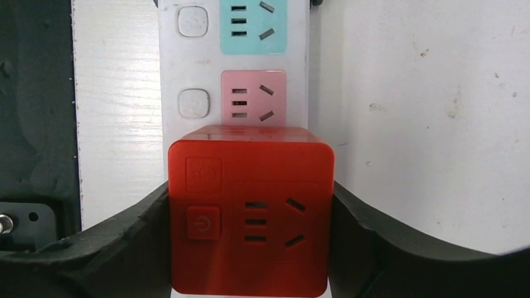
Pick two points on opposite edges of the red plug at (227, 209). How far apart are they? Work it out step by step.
Actual size ≈ 5.6 cm
Edge pixels: (170, 208), (329, 213)
Size in pixels = sqrt((329 - 170)^2 + (213 - 208)^2) = 159 px
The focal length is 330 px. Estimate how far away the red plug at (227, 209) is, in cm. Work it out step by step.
Distance = focal length * actual size / size in pixels = 330 * 5.6 / 159 = 11.6 cm
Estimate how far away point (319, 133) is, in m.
0.206
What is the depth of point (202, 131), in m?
0.144
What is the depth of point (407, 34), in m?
0.196
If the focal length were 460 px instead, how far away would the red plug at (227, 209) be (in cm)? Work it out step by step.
Distance = focal length * actual size / size in pixels = 460 * 5.6 / 159 = 16.2 cm
